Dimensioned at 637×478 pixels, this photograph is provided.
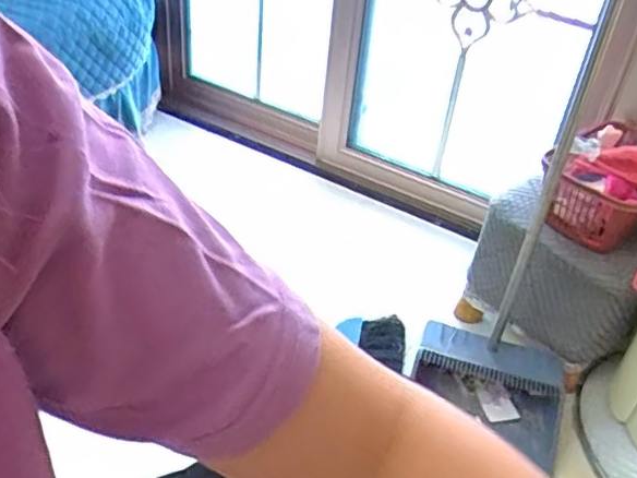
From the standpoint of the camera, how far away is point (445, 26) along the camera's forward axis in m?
1.288

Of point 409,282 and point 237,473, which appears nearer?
point 237,473

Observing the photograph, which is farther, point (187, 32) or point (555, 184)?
point (187, 32)

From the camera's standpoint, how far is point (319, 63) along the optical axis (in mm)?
1496

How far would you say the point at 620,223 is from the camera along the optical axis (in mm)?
1068

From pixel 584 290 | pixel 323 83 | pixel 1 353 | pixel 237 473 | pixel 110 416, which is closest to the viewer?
pixel 1 353

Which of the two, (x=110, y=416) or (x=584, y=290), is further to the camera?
(x=584, y=290)

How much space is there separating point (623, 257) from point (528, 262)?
15.1 cm

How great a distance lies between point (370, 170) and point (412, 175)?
0.106 metres

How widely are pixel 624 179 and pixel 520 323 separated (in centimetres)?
31.6

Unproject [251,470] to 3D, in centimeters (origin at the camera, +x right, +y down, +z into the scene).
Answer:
(-2.6, 9.1, 25.9)

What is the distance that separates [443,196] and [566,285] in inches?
21.27

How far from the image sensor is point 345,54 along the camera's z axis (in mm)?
1361

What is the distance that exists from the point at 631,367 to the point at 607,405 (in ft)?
0.263

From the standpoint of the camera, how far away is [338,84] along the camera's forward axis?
146.5cm

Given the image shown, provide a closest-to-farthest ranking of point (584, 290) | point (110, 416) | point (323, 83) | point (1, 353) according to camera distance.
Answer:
point (1, 353), point (110, 416), point (584, 290), point (323, 83)

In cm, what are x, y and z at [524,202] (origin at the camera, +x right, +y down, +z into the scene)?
(37.1, -6.6, 118.5)

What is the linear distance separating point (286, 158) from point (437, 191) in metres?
0.408

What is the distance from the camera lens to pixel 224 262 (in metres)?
0.217

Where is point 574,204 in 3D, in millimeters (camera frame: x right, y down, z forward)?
(426, -57, 1091)

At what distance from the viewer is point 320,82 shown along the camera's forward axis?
153.2cm

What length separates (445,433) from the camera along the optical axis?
25.0 cm

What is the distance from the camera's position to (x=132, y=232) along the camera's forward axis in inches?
7.60
